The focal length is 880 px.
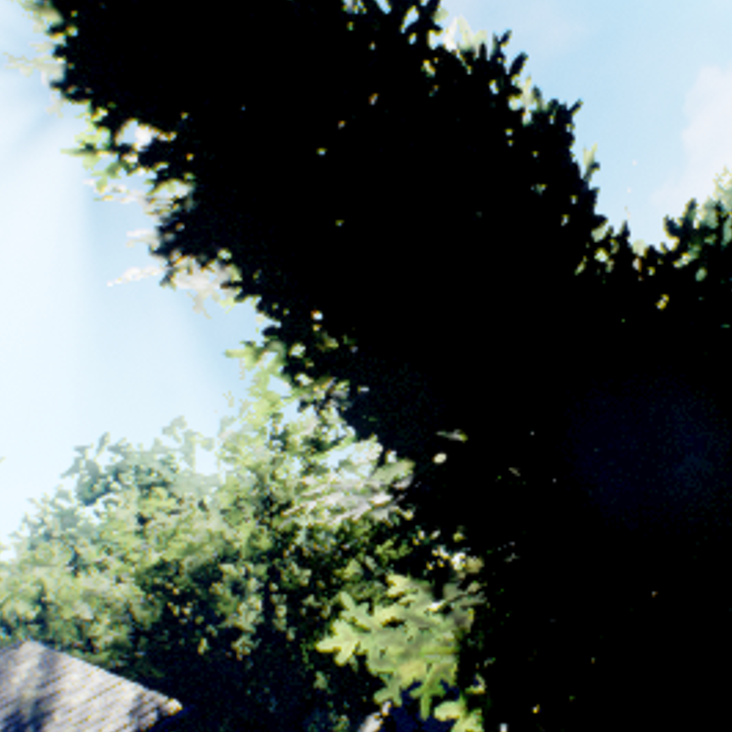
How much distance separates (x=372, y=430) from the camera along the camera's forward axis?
32.0ft

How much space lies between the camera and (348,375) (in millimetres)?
8776

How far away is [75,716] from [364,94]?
1254cm

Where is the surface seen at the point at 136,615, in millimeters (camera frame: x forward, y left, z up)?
(24103, 5851, -6689)

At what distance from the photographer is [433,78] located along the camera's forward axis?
1046 cm

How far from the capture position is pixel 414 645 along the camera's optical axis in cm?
957

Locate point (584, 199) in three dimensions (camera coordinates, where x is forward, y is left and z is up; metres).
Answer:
(10.20, -2.63, 1.92)

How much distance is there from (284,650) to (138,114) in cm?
1599

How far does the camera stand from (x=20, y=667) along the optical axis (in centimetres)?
1961

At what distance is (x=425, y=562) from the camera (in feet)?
178

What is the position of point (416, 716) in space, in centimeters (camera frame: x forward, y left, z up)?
(6822, -440, -2801)

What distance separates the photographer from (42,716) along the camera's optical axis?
16.9 meters

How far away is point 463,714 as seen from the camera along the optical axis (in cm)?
747

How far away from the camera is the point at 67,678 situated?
18.4 metres
